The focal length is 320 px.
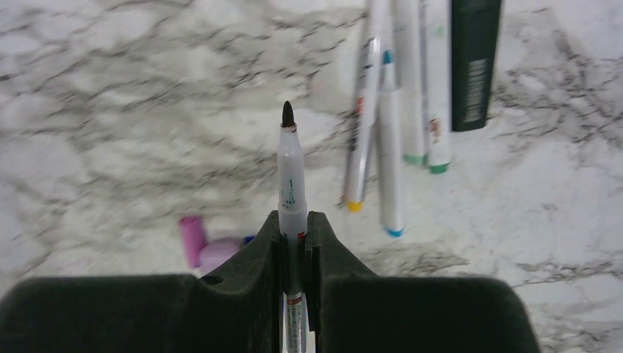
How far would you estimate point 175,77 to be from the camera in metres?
0.160

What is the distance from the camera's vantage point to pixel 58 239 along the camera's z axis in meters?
0.188

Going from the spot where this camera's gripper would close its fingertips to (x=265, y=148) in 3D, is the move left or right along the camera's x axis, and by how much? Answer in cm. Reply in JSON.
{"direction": "left", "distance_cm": 2.0}

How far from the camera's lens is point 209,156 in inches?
7.02

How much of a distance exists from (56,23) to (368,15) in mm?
147

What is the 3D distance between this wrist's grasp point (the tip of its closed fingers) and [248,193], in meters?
0.053

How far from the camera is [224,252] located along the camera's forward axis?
18.6 cm

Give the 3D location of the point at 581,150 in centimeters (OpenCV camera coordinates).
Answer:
(17.4, -1.8, 20.4)

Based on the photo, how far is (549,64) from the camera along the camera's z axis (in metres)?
0.179

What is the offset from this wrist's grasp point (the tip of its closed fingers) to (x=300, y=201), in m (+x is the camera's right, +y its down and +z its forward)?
(0.002, -0.011, -0.043)

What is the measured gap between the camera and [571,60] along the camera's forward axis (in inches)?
7.08

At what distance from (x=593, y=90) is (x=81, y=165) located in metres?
0.298

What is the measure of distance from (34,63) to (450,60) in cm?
20.4

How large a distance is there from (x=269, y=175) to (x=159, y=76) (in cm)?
7.7

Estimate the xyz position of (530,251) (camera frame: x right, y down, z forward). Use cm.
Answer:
(16.0, 5.4, 23.4)

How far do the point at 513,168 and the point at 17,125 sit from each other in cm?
28.4

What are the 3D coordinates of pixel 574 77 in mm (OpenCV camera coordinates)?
(152, -59, 184)

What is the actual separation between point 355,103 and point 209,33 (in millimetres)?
83

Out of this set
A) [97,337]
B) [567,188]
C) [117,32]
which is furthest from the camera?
[567,188]

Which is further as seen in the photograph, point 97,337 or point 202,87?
point 202,87

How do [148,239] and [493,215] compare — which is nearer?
[148,239]

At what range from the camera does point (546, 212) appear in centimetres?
22.1

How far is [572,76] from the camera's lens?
0.184m

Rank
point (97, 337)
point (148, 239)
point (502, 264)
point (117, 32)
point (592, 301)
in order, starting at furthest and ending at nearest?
point (592, 301) > point (502, 264) > point (148, 239) > point (117, 32) > point (97, 337)

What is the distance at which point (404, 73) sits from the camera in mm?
164

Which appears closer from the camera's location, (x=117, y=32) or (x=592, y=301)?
(x=117, y=32)

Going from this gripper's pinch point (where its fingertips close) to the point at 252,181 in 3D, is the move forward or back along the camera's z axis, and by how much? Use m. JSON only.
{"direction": "forward", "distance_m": 0.038}
